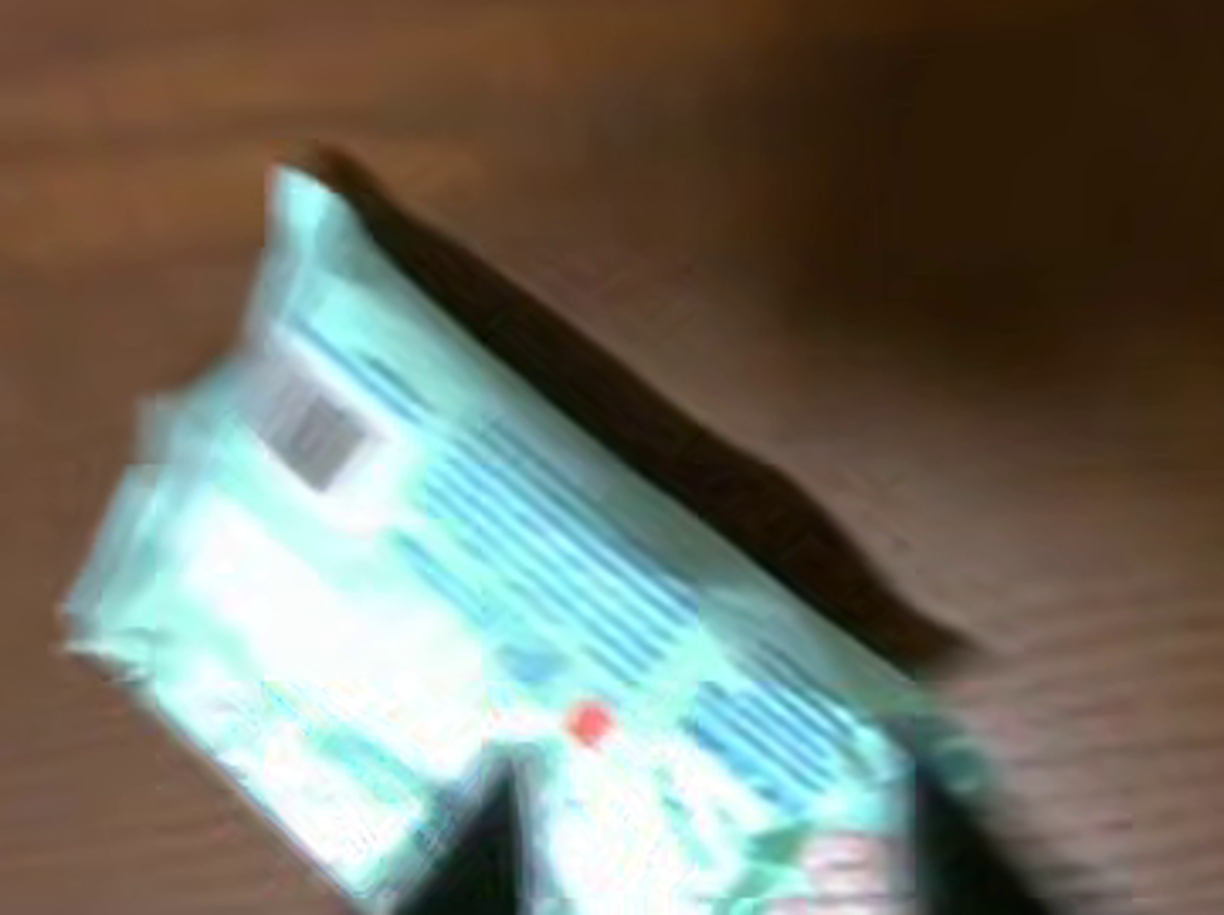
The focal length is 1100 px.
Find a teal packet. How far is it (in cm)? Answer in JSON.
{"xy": [401, 594], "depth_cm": 15.7}
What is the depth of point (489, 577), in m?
0.15
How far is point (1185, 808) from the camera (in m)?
0.16
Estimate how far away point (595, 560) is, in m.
0.15
